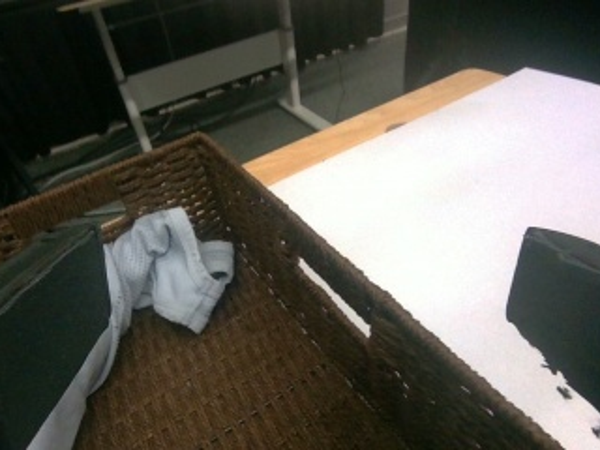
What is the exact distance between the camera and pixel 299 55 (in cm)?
245.8

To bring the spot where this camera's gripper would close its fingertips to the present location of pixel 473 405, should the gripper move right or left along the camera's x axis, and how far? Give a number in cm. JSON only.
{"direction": "right", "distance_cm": 7.0}

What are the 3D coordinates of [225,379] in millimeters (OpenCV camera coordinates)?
(-56, 117, 303)

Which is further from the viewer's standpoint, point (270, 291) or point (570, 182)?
point (570, 182)

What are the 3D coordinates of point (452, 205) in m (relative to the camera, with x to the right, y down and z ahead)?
(0.158, -0.021, 0.436)

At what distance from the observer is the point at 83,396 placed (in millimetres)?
263

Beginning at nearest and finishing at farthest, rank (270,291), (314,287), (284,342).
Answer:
(314,287) < (284,342) < (270,291)

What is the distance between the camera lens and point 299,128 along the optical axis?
1893 millimetres

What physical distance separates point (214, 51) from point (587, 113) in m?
1.526

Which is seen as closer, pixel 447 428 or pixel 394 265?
pixel 447 428

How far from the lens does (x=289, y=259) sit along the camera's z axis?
28.9 centimetres

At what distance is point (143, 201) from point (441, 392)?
280 millimetres

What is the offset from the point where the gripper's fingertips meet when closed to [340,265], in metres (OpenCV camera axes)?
(0.020, 0.014, 0.111)

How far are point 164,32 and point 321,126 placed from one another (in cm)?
82.8

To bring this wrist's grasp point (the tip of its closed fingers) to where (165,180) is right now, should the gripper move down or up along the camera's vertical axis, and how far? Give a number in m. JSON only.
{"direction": "up", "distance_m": 0.047}

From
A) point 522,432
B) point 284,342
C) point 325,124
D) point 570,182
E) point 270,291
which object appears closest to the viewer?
point 522,432

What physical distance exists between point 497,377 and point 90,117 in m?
2.156

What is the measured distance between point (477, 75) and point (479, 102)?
145 mm

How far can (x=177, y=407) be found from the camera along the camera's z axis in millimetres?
289

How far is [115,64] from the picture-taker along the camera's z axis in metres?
1.459

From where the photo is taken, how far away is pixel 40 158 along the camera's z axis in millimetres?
1933

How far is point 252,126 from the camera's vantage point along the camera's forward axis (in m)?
1.952

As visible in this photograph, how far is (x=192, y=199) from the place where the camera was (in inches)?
15.12

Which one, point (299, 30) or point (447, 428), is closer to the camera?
point (447, 428)

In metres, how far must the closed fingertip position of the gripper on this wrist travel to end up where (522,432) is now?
0.113

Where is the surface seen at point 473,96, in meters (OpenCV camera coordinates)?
(0.254, -0.189, 0.618)

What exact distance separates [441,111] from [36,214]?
52.2 centimetres
